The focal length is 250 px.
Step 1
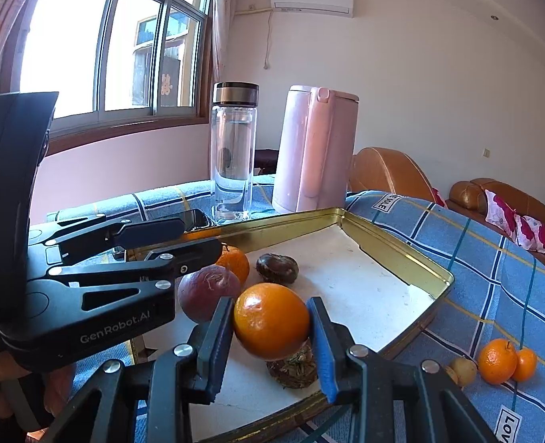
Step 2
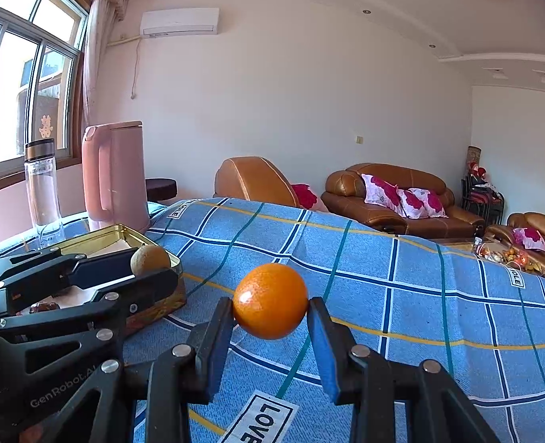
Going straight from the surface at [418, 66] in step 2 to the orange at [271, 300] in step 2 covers 396 centimetres.
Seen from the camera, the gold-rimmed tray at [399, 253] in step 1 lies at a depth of 27 centimetres.
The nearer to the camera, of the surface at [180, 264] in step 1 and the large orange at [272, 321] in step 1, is the large orange at [272, 321] in step 1.
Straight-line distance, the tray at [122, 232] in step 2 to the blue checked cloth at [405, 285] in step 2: 43 centimetres.
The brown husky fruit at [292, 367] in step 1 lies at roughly 14 centimetres from the camera.
